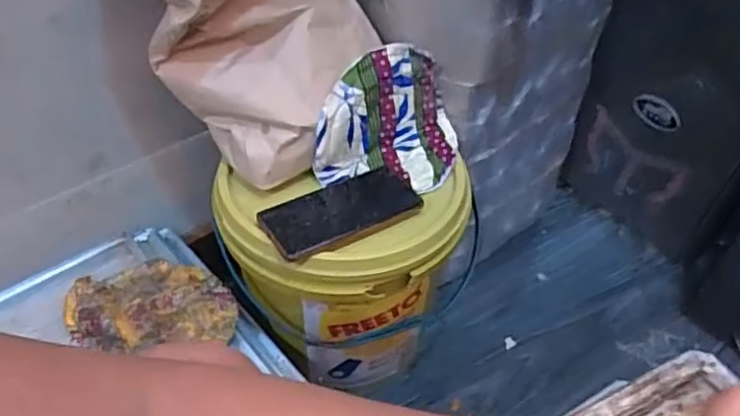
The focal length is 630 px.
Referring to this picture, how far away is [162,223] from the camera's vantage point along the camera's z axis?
85.3cm

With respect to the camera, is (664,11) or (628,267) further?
(628,267)

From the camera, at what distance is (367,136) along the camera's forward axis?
27.64 inches

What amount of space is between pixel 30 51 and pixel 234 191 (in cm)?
24.1

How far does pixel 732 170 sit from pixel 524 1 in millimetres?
419

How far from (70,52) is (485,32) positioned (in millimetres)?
424

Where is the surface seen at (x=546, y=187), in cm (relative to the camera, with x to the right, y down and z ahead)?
(27.6, -3.2, 101.3)

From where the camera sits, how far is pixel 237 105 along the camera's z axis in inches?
25.72

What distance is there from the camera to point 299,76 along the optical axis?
0.64 metres

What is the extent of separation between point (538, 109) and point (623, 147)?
201 mm

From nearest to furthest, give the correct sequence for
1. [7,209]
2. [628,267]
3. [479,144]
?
1. [7,209]
2. [479,144]
3. [628,267]

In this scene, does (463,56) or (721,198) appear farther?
(721,198)

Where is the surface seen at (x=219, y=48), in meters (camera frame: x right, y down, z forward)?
(-0.151, -0.160, 0.629)

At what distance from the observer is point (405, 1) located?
27.61 inches

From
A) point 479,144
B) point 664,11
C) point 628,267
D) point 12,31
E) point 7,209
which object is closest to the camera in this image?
point 12,31

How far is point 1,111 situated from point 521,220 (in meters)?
0.73

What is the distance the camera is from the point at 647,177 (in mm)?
972

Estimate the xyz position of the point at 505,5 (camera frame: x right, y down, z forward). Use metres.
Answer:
(0.135, -0.202, 0.641)

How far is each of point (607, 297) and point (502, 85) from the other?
396 millimetres

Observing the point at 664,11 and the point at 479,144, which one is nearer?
the point at 479,144

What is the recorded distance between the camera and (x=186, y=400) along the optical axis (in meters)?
0.27

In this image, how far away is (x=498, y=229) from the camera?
98.2 cm

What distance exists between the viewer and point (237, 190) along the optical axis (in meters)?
0.68
